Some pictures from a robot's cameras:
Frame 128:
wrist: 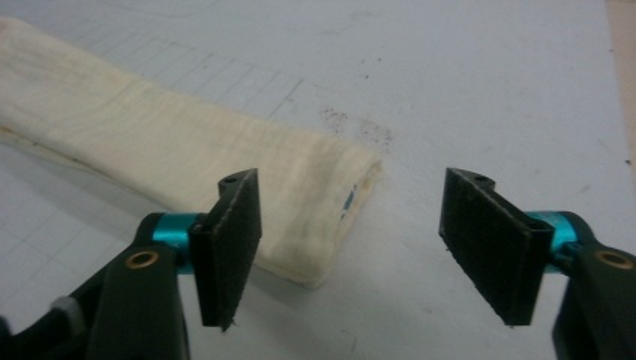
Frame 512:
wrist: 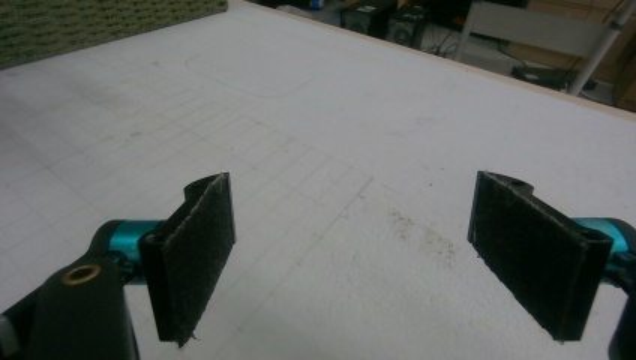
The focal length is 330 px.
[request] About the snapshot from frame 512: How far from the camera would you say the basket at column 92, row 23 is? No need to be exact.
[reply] approx. 389 millimeters
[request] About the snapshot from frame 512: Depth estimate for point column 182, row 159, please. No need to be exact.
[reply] approx. 253 millimeters
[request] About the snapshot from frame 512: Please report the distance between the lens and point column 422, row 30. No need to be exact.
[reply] approx. 1771 millimeters
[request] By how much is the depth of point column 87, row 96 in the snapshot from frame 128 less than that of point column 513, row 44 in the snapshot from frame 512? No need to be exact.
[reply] 2045 millimeters
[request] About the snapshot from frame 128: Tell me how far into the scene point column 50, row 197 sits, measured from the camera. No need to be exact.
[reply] approx. 164 millimeters
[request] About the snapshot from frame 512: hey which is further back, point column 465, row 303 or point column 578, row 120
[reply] point column 578, row 120
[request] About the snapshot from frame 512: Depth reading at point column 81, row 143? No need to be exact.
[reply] approx. 259 millimeters
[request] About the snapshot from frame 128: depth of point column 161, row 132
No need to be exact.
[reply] approx. 188 millimeters
